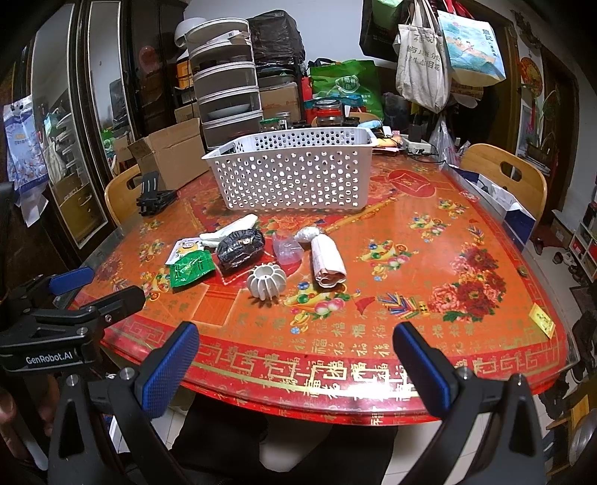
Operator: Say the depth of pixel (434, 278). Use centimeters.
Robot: 25.3 centimeters
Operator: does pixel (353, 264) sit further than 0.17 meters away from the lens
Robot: Yep
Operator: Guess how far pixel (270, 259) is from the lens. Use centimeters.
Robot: 32.1 centimeters
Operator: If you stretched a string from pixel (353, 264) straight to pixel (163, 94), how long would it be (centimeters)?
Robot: 146.8 centimeters
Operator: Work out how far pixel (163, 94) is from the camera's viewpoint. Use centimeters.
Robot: 95.1 centimeters
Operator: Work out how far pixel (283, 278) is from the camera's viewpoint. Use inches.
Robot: 9.7 inches
